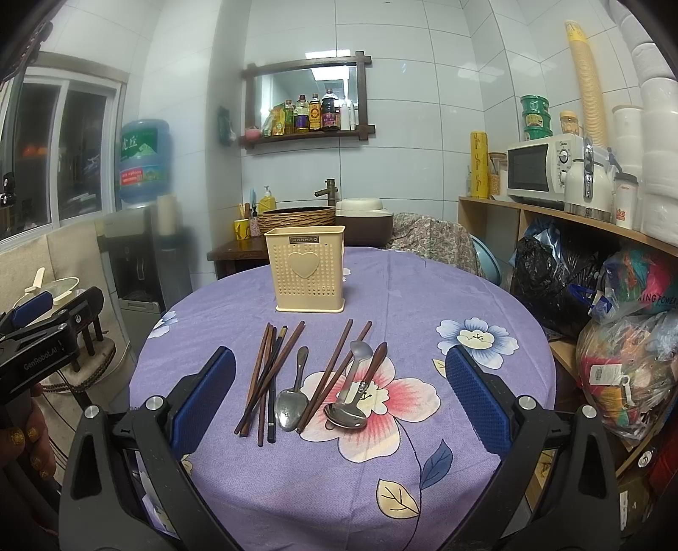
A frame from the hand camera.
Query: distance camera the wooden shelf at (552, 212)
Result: 59.4 cm.
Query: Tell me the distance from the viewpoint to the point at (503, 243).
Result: 120.3 cm.
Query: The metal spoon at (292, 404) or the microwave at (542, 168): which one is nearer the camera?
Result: The metal spoon.
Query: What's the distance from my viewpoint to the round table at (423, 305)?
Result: 49.8 cm.
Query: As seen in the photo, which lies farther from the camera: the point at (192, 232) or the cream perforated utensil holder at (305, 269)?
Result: The point at (192, 232).
